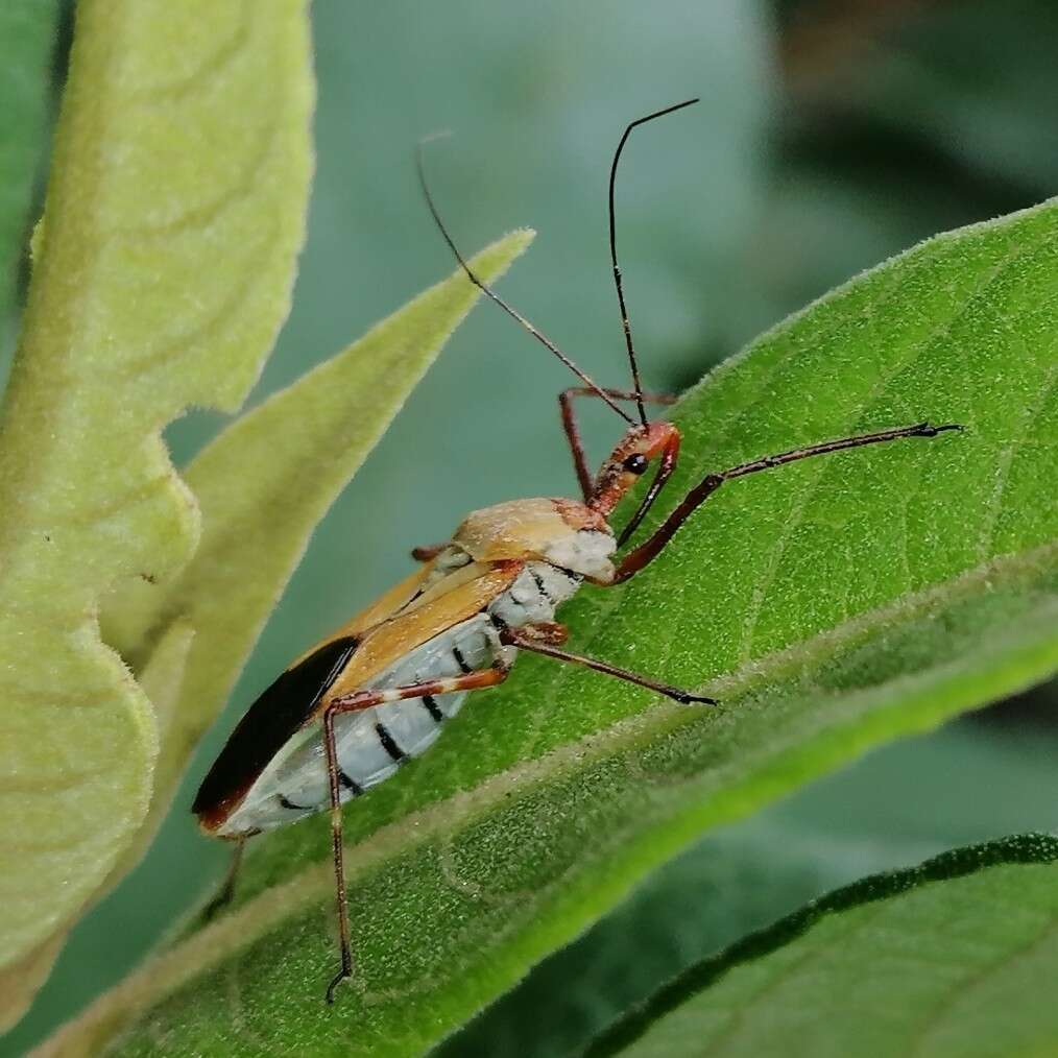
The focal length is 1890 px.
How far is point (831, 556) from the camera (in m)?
0.046
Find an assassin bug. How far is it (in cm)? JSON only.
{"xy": [459, 620], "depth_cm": 6.3}
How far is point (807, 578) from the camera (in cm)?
4.6
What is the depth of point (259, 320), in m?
0.040
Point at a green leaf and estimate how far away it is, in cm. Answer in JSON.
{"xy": [280, 506], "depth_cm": 4.8}
